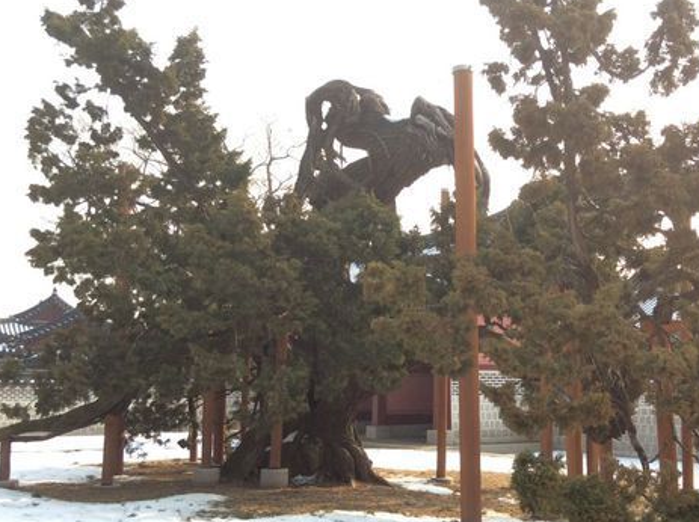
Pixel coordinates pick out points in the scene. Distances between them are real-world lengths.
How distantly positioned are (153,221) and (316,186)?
265cm

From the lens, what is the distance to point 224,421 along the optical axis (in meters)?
12.0

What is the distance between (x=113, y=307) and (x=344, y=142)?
4036 mm

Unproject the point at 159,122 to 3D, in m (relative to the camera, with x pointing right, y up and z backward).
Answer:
(-2.45, 1.78, -10.98)

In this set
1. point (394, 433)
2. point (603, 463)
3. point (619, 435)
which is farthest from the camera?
point (394, 433)

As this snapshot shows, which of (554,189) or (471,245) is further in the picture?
(471,245)

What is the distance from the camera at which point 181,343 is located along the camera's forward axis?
1028cm

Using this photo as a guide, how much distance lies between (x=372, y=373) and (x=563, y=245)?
3793 millimetres

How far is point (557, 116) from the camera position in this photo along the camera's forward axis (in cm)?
605

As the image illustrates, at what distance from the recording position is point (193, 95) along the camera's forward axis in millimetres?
11160

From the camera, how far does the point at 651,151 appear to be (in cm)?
585

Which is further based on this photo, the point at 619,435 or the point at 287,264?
the point at 287,264

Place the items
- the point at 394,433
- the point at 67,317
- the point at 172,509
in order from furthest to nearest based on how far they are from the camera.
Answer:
1. the point at 67,317
2. the point at 394,433
3. the point at 172,509

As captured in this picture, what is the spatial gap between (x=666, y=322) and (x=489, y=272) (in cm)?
156

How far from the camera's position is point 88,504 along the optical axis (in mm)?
9090

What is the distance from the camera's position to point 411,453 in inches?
734

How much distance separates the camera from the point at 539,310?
5.27 metres

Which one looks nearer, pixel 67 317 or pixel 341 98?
pixel 341 98

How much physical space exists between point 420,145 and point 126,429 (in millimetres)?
5621

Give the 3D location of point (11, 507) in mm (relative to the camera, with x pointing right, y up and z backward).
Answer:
(-3498, -2562, -8757)

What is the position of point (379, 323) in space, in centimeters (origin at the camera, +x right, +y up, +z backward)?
(22, -45, -597)

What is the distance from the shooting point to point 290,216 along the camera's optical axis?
10.2 metres

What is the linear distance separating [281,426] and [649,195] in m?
6.14
